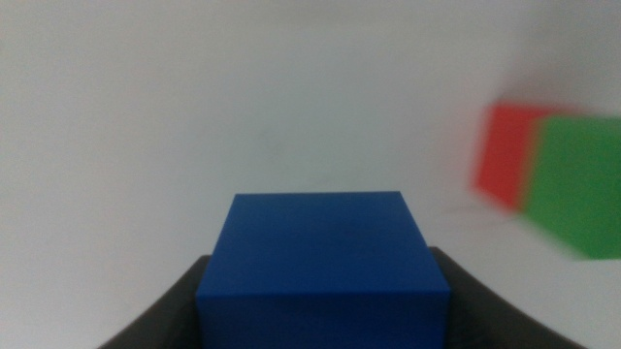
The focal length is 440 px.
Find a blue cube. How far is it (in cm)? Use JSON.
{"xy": [324, 280], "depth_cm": 9.8}
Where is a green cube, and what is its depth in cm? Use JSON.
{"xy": [574, 193], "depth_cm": 15.7}
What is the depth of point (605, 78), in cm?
24.4
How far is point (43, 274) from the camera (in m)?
0.24
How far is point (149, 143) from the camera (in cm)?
22.6
